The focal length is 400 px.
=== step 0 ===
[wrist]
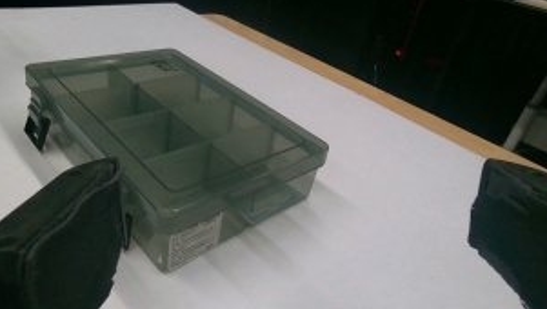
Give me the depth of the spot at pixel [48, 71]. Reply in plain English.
Looking through the camera, the spot at pixel [48, 71] is about 28.9 cm away.
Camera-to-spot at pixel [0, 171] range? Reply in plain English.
The distance between the camera and the spot at pixel [0, 171] comes out to 25.5 cm.
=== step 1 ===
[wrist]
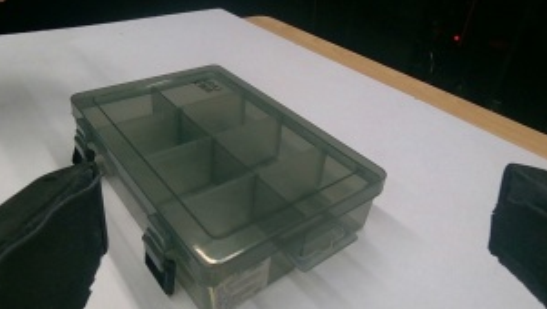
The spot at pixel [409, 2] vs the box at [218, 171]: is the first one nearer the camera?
No
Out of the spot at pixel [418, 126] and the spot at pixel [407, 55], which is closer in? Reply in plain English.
From the camera's viewpoint, the closer of the spot at pixel [418, 126] and the spot at pixel [407, 55] is the spot at pixel [418, 126].
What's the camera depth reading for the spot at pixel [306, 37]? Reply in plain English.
The spot at pixel [306, 37] lies at roughly 66.3 cm from the camera.
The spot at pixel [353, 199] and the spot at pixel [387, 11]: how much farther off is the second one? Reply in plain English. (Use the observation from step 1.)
The depth of the spot at pixel [387, 11] minus the depth of the spot at pixel [353, 199] comes out to 136.9 cm.
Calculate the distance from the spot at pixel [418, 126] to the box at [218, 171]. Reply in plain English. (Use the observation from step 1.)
The vector from the spot at pixel [418, 126] to the box at [218, 171] has a length of 22.3 cm.
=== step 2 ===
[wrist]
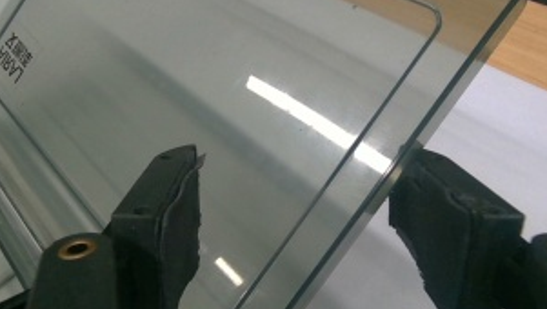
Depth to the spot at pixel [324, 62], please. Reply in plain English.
The camera sees the spot at pixel [324, 62] at a depth of 21.3 cm.
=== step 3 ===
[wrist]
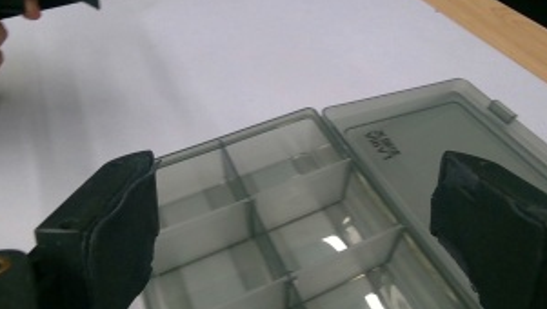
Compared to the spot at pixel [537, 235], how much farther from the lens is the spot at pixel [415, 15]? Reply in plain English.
The depth of the spot at pixel [415, 15] minus the depth of the spot at pixel [537, 235] comes out to 33.2 cm.
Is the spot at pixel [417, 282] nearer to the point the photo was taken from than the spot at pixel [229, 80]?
Yes
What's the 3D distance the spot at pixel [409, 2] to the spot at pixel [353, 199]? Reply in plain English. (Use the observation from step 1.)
Measured in 3D, the distance from the spot at pixel [409, 2] to the spot at pixel [353, 199] is 152.8 cm.
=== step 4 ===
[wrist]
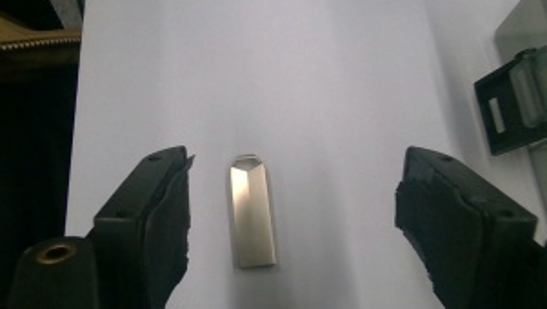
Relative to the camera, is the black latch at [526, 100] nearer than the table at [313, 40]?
Yes
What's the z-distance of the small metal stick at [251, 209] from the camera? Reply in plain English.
From the viewpoint of this photo, the small metal stick at [251, 209] is 13.5 cm away.
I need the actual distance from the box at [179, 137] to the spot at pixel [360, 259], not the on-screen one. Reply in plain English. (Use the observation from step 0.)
The spot at pixel [360, 259] lies at a distance from the box at [179, 137] of about 15.0 cm.
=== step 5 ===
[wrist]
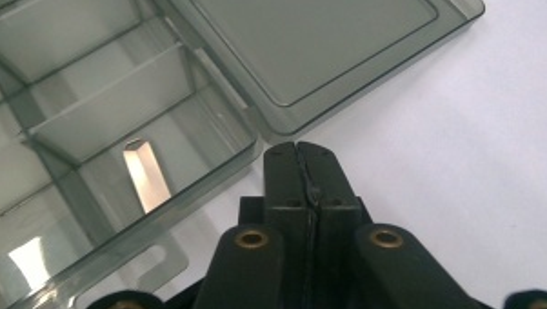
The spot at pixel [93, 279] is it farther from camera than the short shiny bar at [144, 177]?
No
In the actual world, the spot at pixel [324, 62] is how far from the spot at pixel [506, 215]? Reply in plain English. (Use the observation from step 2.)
The straight-line distance between the spot at pixel [324, 62] and the spot at pixel [506, 215] is 15.8 cm.
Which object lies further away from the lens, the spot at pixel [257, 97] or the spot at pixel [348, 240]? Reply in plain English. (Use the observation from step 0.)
From the camera's viewpoint, the farther of the spot at pixel [257, 97] and the spot at pixel [348, 240] is the spot at pixel [257, 97].
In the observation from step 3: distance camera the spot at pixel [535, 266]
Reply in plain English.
The distance between the camera and the spot at pixel [535, 266] comes out to 6.8 cm.
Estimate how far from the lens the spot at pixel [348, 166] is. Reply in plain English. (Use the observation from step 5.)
The distance from the camera to the spot at pixel [348, 166] is 18.0 cm.
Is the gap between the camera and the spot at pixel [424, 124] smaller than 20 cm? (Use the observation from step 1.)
No
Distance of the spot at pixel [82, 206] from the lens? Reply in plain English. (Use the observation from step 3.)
From the lens, the spot at pixel [82, 206] is about 6.8 cm away.
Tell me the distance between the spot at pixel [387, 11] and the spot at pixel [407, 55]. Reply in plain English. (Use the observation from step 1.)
The spot at pixel [407, 55] lies at a distance from the spot at pixel [387, 11] of about 19.5 cm.
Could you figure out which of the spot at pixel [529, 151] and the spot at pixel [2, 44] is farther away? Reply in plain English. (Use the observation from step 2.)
Between the spot at pixel [529, 151] and the spot at pixel [2, 44], the object deeper in the scene is the spot at pixel [2, 44].
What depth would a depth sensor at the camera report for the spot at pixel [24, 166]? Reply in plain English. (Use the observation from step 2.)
By my estimate, the spot at pixel [24, 166] is 18.7 cm from the camera.
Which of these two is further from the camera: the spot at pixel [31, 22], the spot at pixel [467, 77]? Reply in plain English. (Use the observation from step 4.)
Between the spot at pixel [31, 22] and the spot at pixel [467, 77], the one lying at greater depth is the spot at pixel [31, 22].
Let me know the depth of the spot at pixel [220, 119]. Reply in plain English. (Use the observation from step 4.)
The spot at pixel [220, 119] lies at roughly 14.7 cm from the camera.
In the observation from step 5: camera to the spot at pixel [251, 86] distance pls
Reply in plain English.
The spot at pixel [251, 86] lies at roughly 18.7 cm from the camera.
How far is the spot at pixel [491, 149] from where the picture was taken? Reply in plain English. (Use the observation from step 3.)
The spot at pixel [491, 149] is at a depth of 28.2 cm.
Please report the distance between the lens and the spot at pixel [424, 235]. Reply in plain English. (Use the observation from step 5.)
The spot at pixel [424, 235] sits 17.2 cm from the camera.
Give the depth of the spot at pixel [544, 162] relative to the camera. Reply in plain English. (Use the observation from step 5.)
From where the picture was taken, the spot at pixel [544, 162] is about 18.6 cm away.
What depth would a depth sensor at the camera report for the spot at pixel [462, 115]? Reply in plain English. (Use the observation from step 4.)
The camera sees the spot at pixel [462, 115] at a depth of 14.5 cm.
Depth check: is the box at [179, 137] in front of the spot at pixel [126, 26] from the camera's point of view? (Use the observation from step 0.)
Yes
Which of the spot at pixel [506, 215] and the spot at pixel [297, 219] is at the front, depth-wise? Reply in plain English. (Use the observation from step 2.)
When the spot at pixel [506, 215] and the spot at pixel [297, 219] are compared by distance to the camera, the closer is the spot at pixel [506, 215].
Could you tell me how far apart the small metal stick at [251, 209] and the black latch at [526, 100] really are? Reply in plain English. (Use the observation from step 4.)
The vector from the small metal stick at [251, 209] to the black latch at [526, 100] has a length of 9.2 cm.
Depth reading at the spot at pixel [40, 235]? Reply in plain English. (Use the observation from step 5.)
Relative to the camera, the spot at pixel [40, 235] sits at a depth of 16.0 cm.
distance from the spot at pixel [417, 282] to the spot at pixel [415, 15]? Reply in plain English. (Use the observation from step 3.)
The spot at pixel [417, 282] and the spot at pixel [415, 15] sit about 28.4 cm from each other.
